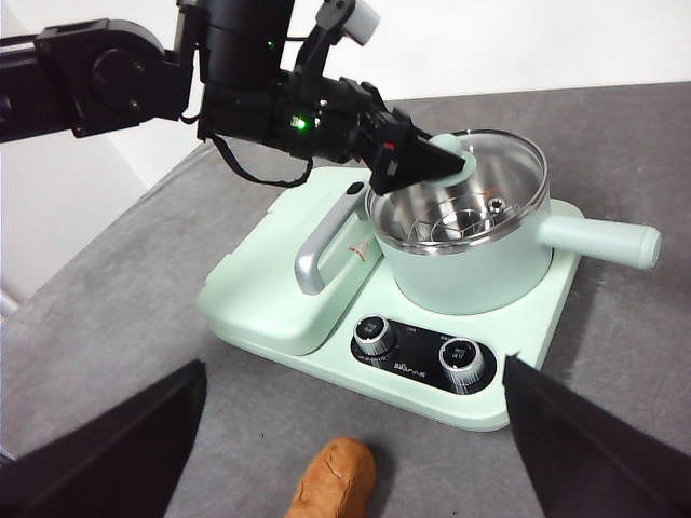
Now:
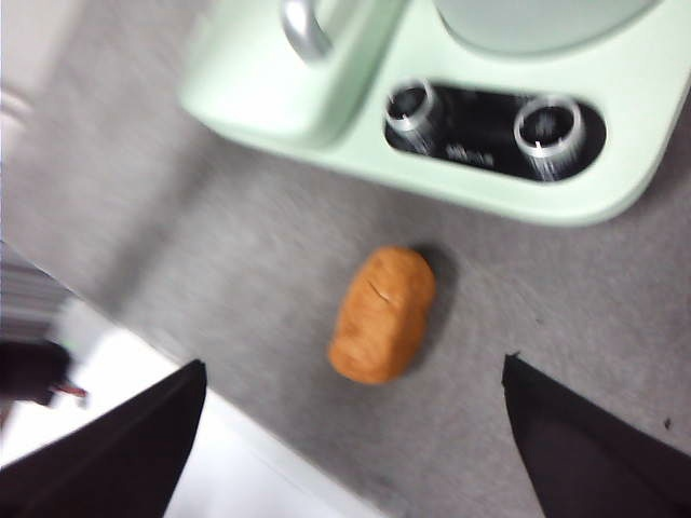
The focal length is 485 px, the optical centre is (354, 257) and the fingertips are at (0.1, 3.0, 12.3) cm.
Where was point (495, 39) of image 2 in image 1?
[430, 298]
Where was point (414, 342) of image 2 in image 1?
out of view
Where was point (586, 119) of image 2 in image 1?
[484, 353]
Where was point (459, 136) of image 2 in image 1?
[402, 356]
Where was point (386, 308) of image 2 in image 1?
[337, 483]
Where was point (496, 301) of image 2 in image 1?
[422, 495]
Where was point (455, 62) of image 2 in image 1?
[404, 308]
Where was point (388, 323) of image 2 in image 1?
[337, 496]
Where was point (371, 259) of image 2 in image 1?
[328, 444]
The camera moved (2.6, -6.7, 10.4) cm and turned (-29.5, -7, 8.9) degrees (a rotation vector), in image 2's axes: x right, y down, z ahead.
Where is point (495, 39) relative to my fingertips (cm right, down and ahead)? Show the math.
Same point in image 1: (430, 298)
Lens distortion: small, but the point shifts too little to triangulate reliably
Depth ≈ 28.1 cm
Right of the camera = (x − centre x) × depth / focal length = (495 − 354) × 28.1 / 485 = 8.2 cm
Down from the camera = (y − centre y) × depth / focal length = (39 − 257) × 28.1 / 485 = -12.6 cm
From the fingertips = (right, down, depth) − fingertips = (8.2, -12.6, 28.1) − (0.1, 3.0, 12.3) = (8.1, -15.6, 15.8) cm
Would the fingertips close on that exact spot? no
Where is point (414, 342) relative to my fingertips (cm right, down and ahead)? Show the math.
Same point in image 1: out of view, so can't triangulate
Depth ≈ 31.9 cm
Right of the camera = (x − centre x) × depth / focal length = (414 − 354) × 31.9 / 485 = 3.9 cm
Down from the camera = (y − centre y) × depth / focal length = (342 − 257) × 31.9 / 485 = 5.6 cm
From the fingertips = (right, down, depth) − fingertips = (3.9, 5.6, 31.9) − (0.1, 3.0, 12.3) = (3.8, 2.6, 19.6) cm
Would the fingertips close on that exact spot? no
